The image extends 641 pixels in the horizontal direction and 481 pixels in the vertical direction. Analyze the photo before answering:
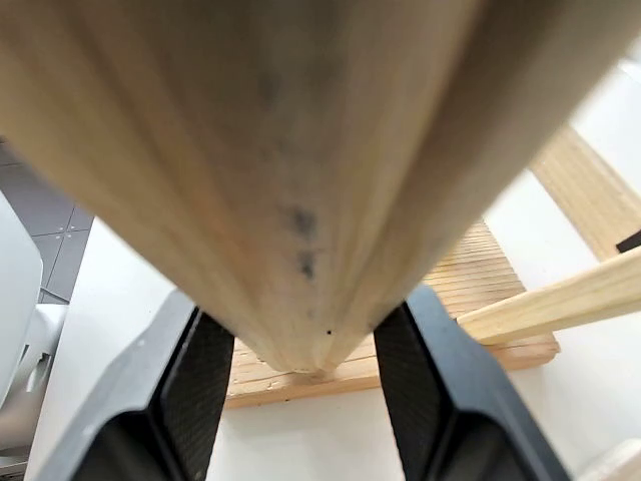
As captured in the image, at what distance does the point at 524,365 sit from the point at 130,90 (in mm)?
261

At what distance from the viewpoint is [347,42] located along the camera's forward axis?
1.11 inches

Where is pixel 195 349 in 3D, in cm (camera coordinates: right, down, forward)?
(-2.6, 2.0, 6.6)

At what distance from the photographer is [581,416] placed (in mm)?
204

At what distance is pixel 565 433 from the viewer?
7.80 inches

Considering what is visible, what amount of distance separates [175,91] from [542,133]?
4.5 cm

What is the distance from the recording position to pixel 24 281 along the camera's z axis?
0.639ft

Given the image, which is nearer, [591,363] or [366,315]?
[366,315]

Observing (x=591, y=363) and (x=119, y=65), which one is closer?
(x=119, y=65)

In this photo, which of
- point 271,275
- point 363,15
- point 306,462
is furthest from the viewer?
point 306,462

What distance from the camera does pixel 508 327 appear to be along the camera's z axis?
0.528ft

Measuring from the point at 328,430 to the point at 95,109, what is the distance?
210 mm

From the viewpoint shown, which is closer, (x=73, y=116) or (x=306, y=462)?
(x=73, y=116)

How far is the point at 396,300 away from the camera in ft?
0.222

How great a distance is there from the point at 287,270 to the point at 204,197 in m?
0.021

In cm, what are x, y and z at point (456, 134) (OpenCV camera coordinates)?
(1.7, -1.5, 3.7)

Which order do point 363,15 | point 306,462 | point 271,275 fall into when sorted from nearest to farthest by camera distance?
1. point 363,15
2. point 271,275
3. point 306,462

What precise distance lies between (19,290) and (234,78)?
0.792 feet

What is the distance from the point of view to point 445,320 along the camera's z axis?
2.66 inches

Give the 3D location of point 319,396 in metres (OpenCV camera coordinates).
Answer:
(0.004, 0.094, 0.207)

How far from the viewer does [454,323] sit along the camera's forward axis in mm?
67

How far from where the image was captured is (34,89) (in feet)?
0.102

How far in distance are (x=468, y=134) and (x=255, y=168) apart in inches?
1.02
